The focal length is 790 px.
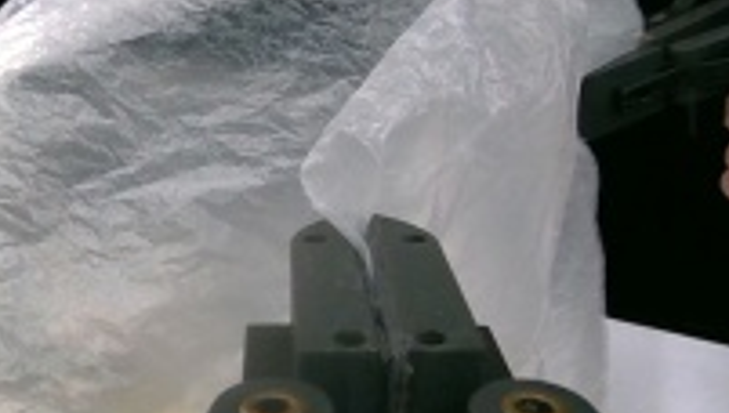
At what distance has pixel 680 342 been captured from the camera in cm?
51.5

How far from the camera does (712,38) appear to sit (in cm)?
30.1

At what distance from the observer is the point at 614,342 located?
1.684 ft

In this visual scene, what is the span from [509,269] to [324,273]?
7.0 cm

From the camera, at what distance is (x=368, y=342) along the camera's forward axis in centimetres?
8.6

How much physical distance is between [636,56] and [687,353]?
26.0 centimetres

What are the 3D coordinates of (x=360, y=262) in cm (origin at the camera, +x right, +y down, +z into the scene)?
(-0.1, 0.8, 11.4)

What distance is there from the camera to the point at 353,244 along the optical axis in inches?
4.87

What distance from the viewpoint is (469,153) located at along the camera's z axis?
16.0 cm

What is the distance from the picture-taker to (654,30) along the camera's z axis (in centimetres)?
33.0

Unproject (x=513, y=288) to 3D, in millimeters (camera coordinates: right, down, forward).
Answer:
(30, 17, 165)

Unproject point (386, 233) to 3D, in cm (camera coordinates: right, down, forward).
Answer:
(0.3, 0.4, 11.8)

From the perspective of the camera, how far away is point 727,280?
1.107 meters

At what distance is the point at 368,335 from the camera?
8.7cm
